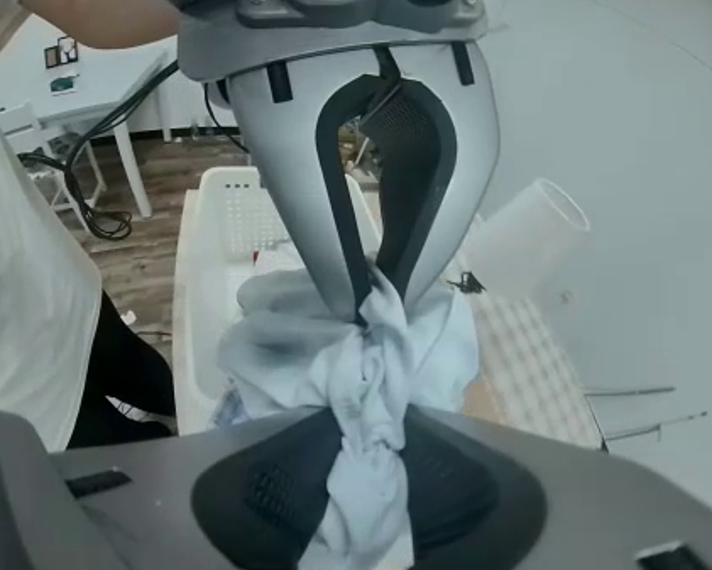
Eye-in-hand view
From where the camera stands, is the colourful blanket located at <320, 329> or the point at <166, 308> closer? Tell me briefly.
I can't spot any colourful blanket.

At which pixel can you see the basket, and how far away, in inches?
<212, 208>, 14.1 inches

